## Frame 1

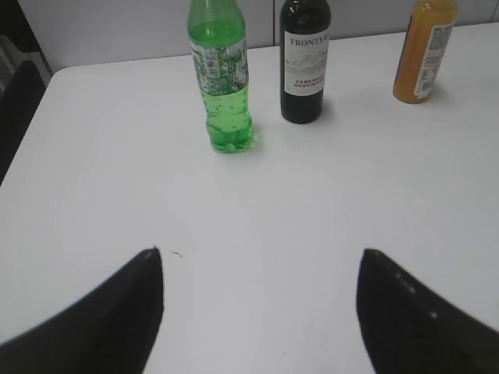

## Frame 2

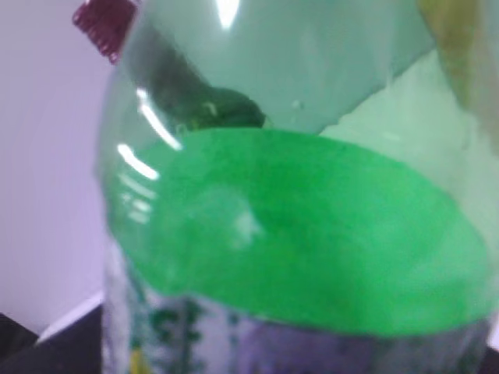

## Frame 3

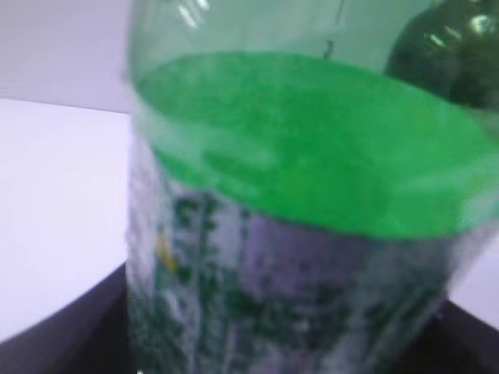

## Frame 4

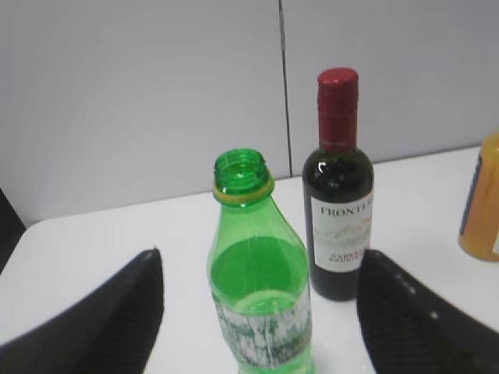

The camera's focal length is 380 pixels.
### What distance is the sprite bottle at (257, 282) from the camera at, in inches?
8.5 in

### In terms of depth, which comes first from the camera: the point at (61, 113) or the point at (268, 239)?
the point at (268, 239)

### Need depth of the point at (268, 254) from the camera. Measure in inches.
8.4 in

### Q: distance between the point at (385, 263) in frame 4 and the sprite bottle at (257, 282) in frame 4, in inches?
4.7 in

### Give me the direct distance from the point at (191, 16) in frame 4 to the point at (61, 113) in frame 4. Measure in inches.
8.1 in

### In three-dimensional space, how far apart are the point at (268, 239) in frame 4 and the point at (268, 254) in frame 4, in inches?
0.3 in

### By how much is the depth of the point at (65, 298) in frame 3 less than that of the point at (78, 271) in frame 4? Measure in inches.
10.5 in

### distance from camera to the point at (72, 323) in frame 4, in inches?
3.0 in

